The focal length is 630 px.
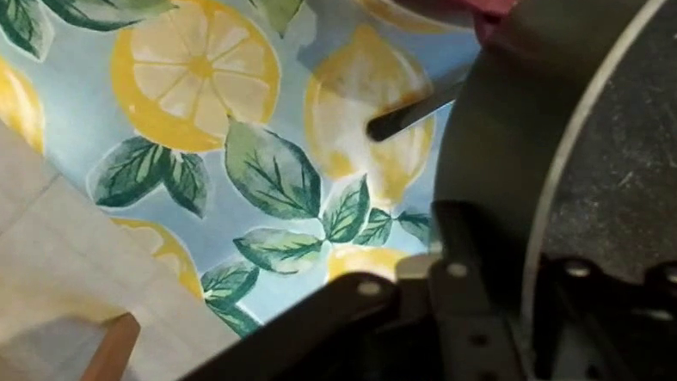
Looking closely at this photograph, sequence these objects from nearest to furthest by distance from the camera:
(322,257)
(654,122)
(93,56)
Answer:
(654,122) < (93,56) < (322,257)

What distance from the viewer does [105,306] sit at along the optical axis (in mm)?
1102

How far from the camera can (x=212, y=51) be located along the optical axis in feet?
0.97

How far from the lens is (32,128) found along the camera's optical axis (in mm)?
297

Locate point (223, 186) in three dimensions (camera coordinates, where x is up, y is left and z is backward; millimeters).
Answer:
(2, 56, -309)

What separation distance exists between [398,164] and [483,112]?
161 millimetres

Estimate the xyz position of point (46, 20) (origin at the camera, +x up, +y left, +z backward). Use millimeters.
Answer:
(77, 132, -288)

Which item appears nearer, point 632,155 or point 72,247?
point 632,155

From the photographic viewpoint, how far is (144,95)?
29.8cm

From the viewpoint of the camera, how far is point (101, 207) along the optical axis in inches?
12.18

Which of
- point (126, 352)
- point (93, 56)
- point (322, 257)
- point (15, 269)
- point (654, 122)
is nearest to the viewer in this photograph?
point (654, 122)

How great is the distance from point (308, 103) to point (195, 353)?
3.043 ft

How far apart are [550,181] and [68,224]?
1.06 metres

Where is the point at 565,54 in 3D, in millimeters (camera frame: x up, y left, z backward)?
(28, -46, -126)

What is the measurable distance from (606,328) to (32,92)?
275mm

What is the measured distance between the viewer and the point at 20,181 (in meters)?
1.04

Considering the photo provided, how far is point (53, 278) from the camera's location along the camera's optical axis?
1082mm

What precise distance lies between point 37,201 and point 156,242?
84.0cm

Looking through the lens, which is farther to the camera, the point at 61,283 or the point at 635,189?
the point at 61,283

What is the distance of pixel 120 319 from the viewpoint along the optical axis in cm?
108.2

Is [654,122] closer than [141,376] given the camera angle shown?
Yes

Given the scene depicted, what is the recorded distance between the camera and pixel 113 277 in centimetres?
109.2

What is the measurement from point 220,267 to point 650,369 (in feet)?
0.82
